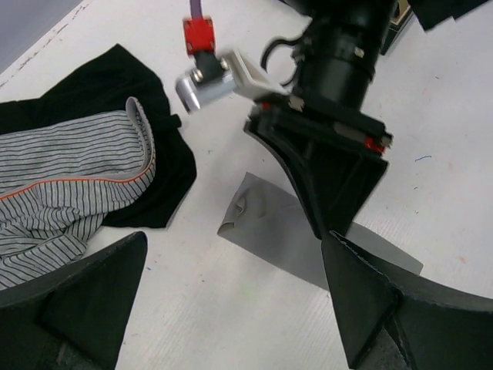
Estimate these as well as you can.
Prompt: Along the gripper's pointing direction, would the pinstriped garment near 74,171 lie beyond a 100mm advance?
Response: Yes.

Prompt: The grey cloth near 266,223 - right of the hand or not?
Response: Yes.

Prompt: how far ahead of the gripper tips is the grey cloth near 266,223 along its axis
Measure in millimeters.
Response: 126mm more.

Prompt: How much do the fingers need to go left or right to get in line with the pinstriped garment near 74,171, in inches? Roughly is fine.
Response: Close to 8in to the left.

